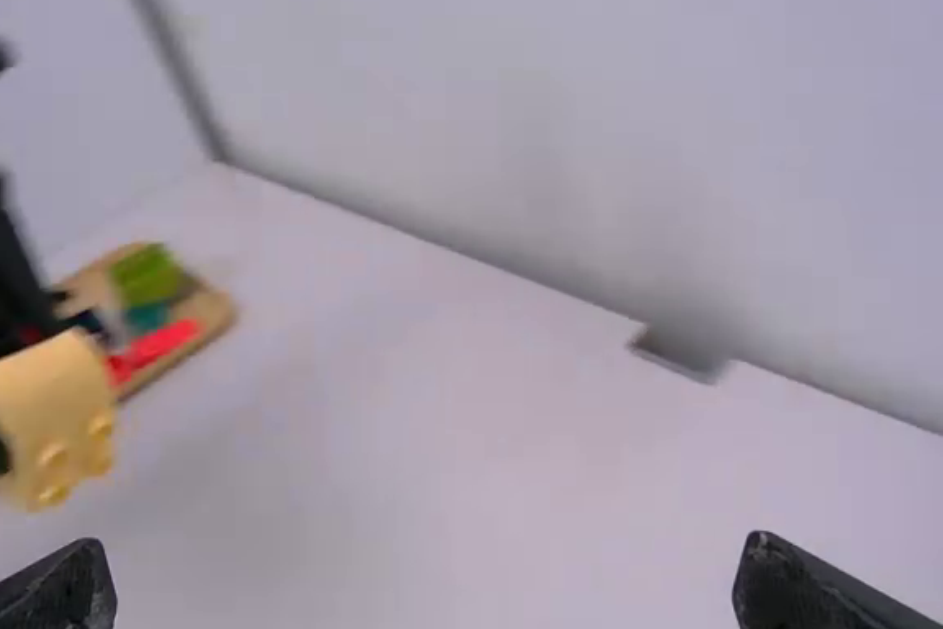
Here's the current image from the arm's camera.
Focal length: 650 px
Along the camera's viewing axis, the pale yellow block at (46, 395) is 186 millimeters out.
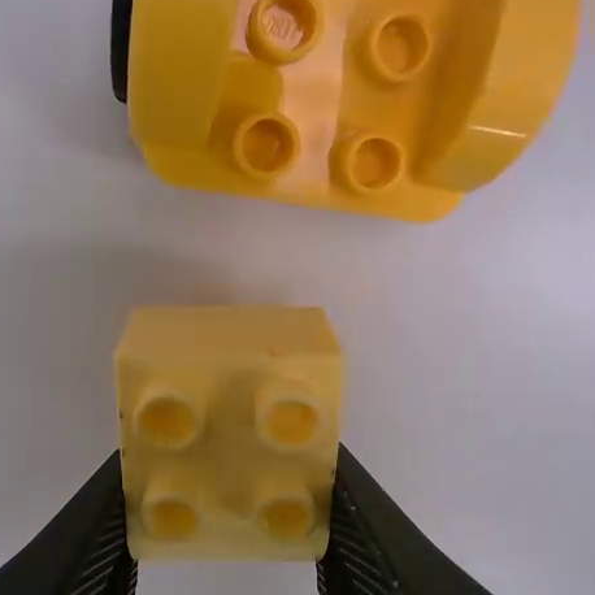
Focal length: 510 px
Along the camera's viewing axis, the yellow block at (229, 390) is 71 millimeters out.
